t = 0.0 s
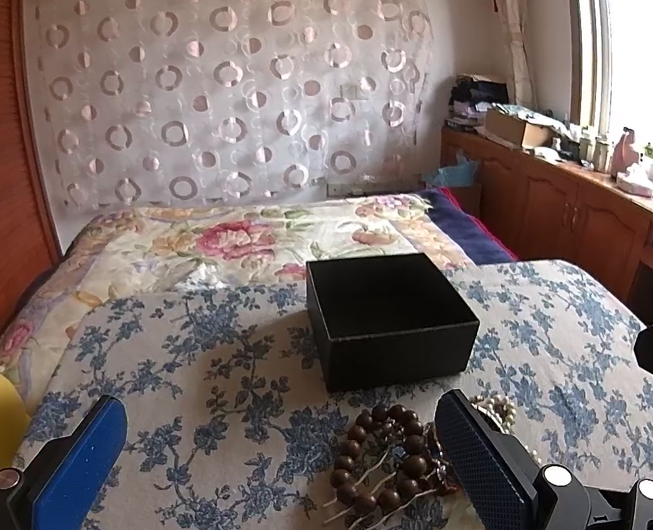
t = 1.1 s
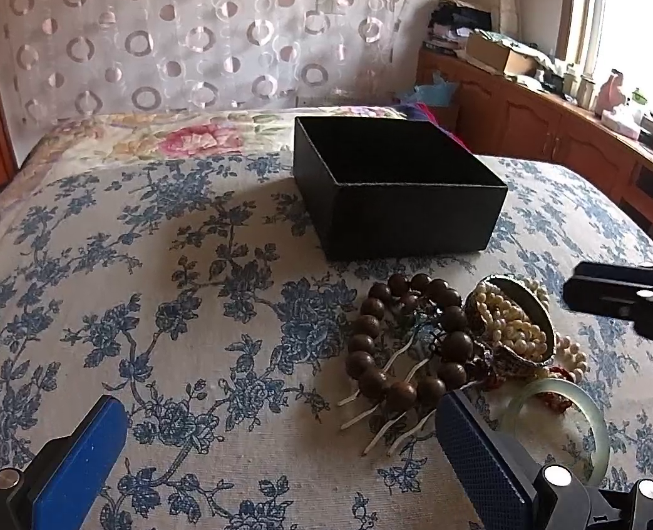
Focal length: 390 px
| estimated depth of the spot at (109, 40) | 152 cm. |
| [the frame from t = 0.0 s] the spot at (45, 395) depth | 27 cm. |
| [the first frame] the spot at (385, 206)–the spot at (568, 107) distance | 128 cm. |
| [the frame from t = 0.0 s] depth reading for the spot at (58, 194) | 187 cm. |
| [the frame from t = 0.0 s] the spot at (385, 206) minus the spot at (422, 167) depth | -82 cm. |
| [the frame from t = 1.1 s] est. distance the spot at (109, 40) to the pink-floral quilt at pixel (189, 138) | 109 cm. |
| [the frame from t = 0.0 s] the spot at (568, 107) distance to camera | 168 cm. |
